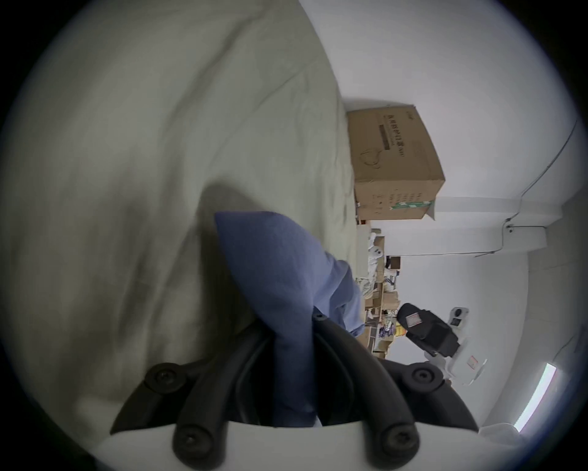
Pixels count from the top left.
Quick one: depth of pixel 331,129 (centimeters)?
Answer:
About 36.6 cm.
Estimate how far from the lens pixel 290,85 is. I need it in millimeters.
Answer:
The camera is 155 mm from pixel 290,85.
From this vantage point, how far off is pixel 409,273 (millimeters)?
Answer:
Pixel 409,273 sits about 2515 mm away.
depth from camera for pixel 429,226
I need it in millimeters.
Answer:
Looks like 2110 mm.
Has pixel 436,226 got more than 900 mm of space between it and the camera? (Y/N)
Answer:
Y.
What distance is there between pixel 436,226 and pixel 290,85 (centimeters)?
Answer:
Somewhere around 286.3 cm.
